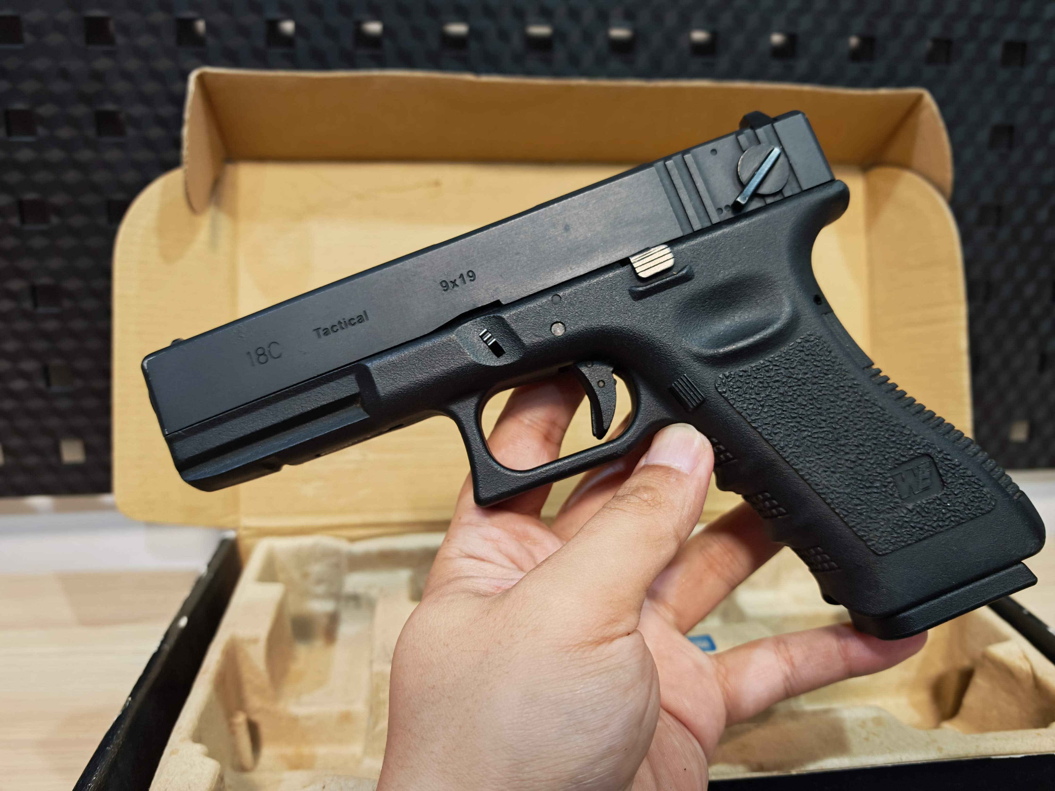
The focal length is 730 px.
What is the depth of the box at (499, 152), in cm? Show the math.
Edge pixels: (112, 307), (967, 307)
Physical span ≈ 35.6 cm
Apparent span = 967 − 112 = 855 px
Depth = focal length × physical span ÷ apparent span = 730 × 35.6 ÷ 855 = 30.4 cm
